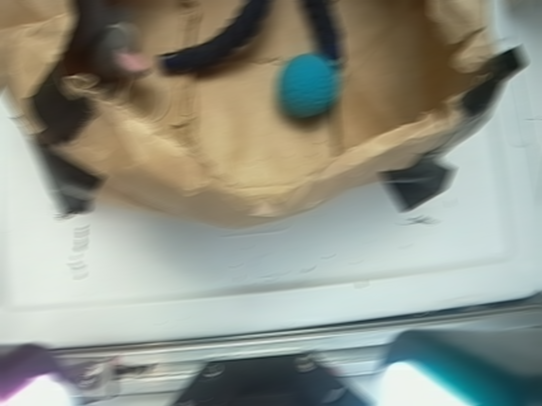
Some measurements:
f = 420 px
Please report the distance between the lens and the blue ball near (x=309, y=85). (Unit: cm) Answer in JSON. {"answer_cm": 27.0}
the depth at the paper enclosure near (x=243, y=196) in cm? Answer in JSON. {"answer_cm": 15.9}
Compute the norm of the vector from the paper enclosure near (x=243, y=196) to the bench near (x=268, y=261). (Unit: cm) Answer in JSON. {"answer_cm": 13.6}
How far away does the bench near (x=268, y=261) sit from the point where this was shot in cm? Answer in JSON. {"answer_cm": 28.7}
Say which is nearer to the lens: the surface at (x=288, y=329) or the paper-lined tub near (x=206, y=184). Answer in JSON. {"answer": "paper-lined tub near (x=206, y=184)"}
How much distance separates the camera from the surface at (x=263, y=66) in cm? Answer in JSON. {"answer_cm": 30.7}
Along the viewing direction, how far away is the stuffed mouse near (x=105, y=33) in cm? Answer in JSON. {"answer_cm": 26.1}
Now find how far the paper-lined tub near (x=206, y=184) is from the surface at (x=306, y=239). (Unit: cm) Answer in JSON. {"answer_cm": 14.5}
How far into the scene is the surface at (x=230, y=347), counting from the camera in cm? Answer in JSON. {"answer_cm": 27.3}
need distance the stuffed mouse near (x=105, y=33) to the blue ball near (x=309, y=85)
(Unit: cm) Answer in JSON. {"answer_cm": 13.5}
